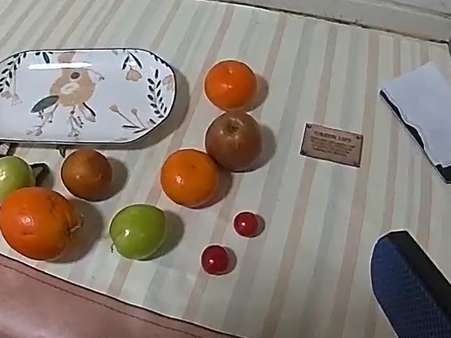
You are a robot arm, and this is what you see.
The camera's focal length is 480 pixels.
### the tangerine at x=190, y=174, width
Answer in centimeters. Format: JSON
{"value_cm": 6}

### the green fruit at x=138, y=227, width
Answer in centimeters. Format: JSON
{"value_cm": 6}

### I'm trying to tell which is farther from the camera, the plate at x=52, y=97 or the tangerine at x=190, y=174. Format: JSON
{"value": "plate"}

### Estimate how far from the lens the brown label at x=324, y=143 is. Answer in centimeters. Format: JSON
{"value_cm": 56}

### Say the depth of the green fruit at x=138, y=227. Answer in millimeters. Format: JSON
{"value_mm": 452}

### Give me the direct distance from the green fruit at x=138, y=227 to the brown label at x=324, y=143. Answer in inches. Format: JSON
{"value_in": 10}

